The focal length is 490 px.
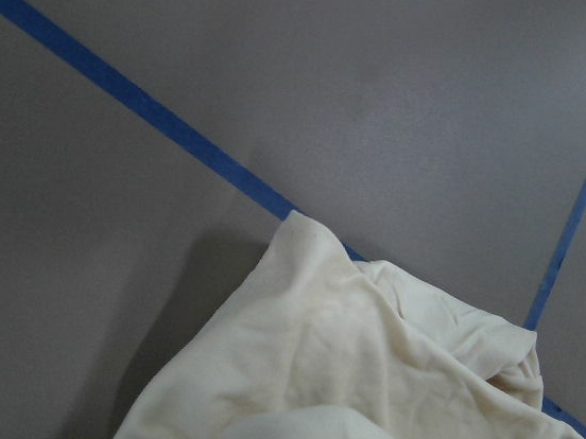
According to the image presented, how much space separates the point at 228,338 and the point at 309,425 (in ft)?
0.15

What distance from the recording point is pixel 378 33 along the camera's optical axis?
0.26m

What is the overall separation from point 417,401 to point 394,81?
164 mm

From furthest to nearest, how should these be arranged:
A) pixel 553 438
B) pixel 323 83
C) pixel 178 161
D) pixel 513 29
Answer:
pixel 513 29, pixel 553 438, pixel 323 83, pixel 178 161

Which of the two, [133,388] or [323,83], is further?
[323,83]

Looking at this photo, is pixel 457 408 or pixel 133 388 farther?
pixel 457 408

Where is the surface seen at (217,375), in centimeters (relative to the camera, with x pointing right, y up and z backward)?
(-3.1, -6.3, -20.1)

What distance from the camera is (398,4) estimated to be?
0.26 meters

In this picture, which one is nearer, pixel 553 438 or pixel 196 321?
pixel 196 321

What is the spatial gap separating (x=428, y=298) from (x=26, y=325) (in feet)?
0.60

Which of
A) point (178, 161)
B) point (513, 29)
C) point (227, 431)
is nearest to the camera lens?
point (227, 431)

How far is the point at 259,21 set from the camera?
230 millimetres

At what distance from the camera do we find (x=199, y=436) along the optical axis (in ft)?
0.66

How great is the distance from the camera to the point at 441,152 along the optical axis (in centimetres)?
27.5

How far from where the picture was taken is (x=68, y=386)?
0.20 m

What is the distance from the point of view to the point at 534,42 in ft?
1.01

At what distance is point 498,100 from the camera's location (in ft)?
0.96

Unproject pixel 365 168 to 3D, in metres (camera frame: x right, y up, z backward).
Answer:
(0.038, 0.027, -0.255)

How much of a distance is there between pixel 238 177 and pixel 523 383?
0.647 ft

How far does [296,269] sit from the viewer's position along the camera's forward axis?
207 mm

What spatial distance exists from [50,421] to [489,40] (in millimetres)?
297

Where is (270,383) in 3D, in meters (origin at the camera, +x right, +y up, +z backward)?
(-0.009, -0.068, -0.205)

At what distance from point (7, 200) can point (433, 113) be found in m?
0.21
